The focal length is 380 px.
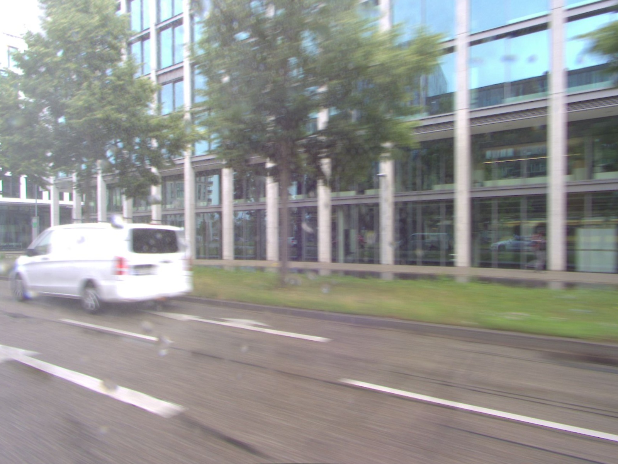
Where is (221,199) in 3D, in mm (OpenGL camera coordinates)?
(-7185, 2578, -30819)

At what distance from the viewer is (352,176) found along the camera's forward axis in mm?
12688

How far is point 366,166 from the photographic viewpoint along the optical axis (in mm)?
12063

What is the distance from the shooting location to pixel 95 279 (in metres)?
7.57

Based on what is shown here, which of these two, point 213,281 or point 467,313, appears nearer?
point 467,313

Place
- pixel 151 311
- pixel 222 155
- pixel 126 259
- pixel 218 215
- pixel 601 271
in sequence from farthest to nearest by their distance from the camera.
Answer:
1. pixel 218 215
2. pixel 601 271
3. pixel 222 155
4. pixel 151 311
5. pixel 126 259

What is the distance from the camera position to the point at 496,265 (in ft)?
63.8

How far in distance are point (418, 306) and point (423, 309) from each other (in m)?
0.54

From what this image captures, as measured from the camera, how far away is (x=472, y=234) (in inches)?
839

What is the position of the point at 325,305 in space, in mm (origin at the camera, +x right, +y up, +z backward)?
(357, -1521, -8184)

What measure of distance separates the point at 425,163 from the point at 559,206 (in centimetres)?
1583

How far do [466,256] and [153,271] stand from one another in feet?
49.9

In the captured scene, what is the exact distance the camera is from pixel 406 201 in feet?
71.3

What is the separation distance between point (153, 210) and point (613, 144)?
3518 cm

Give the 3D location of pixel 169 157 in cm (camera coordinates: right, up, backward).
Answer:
(-639, 329, -1722)

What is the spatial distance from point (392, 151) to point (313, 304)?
14.8 ft

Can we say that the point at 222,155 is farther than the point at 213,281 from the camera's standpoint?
No

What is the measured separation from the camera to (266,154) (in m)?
10.5

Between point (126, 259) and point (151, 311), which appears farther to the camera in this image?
point (151, 311)

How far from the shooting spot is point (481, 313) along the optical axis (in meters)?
7.28

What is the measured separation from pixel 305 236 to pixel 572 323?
2111 centimetres

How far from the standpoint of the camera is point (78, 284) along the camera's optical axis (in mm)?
7883

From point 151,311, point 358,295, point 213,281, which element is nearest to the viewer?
point 151,311
